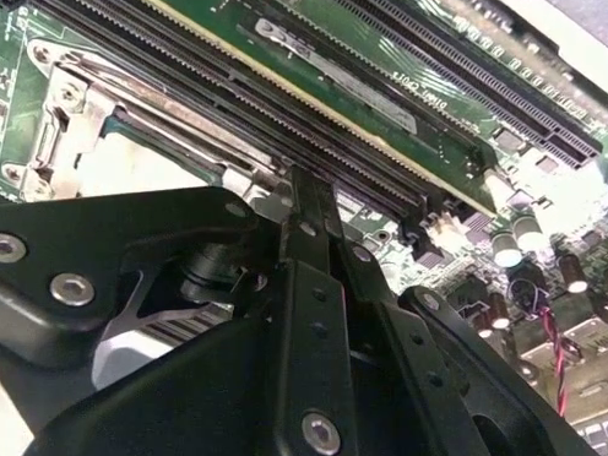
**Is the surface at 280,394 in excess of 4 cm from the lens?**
yes

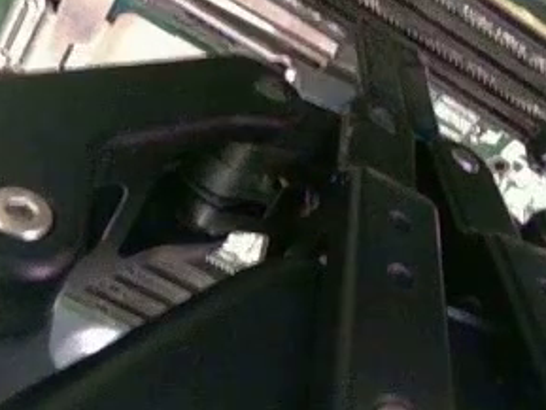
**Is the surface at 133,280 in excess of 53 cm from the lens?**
no

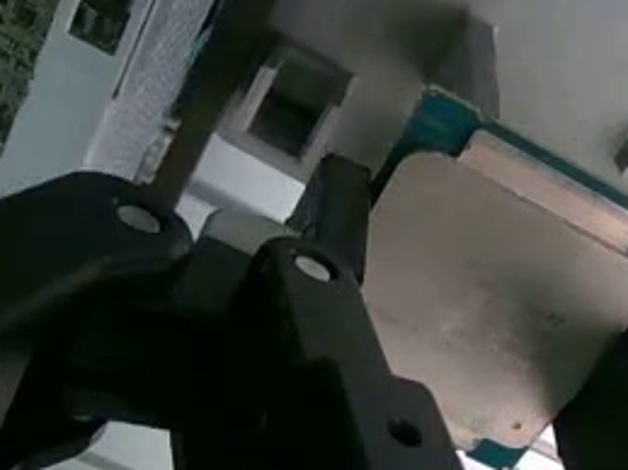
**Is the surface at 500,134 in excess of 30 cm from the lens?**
no

